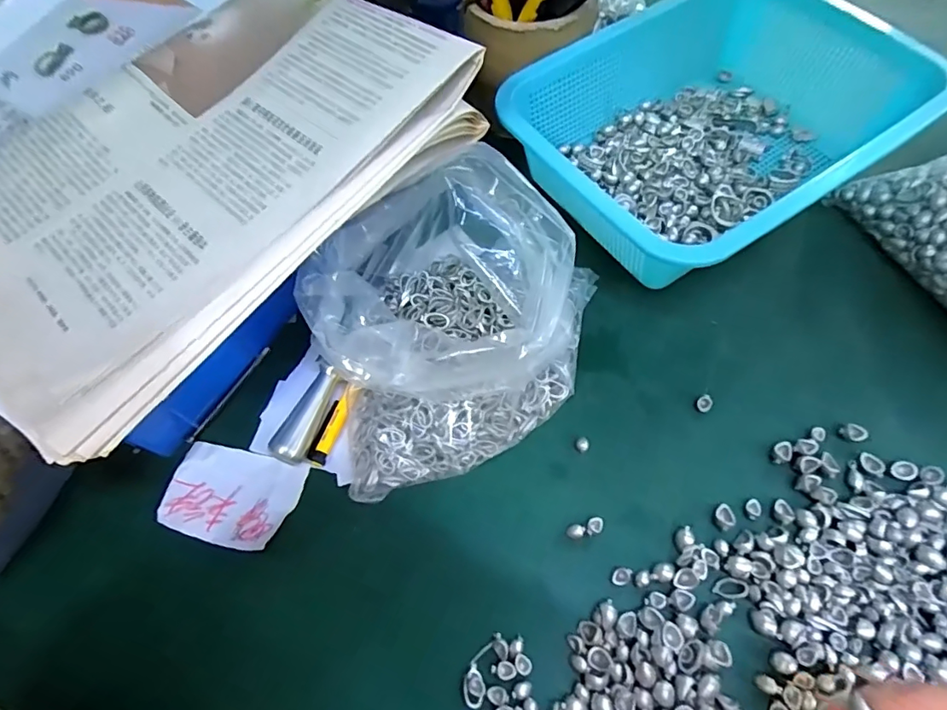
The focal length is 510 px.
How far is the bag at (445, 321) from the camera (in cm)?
29.8
